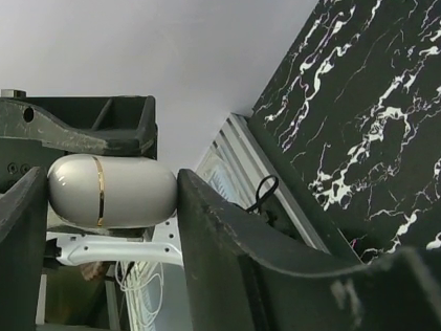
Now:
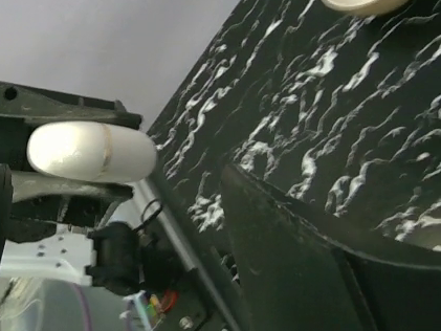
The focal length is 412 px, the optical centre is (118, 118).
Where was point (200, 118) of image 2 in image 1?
[316, 83]
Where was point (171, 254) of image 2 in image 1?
[291, 233]
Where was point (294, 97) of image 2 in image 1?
[436, 50]
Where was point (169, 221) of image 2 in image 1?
[286, 199]
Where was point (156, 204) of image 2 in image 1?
[271, 181]
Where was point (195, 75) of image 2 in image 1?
[307, 34]
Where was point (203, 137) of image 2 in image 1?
[321, 105]
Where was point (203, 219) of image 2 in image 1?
[326, 197]
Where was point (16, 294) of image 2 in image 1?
[138, 268]
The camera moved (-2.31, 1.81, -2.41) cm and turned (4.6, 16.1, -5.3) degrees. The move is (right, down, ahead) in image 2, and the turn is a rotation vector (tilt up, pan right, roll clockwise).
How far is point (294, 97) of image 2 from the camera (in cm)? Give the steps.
Match in image 1: (436, 50)
Lens distortion: too large to triangulate
Depth: about 55.7 cm
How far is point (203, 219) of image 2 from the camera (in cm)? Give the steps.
Match in image 1: (326, 197)
Lens distortion: small
With the camera's turn undone = (326, 197) rotated by (-4.6, -16.1, 5.3) degrees = (190, 236)
Disparity in y = 236 - 219 = 17 px
Pixels from centre = 236 - 118 = 118 px
Depth = (focal length * move down - pixels from centre * move ahead) / disparity = (412 * 1.81 - 118 * (-2.41)) / 17 = (745.72 - (-284.38)) / 17 = 1030.1 / 17 = 60.6 cm
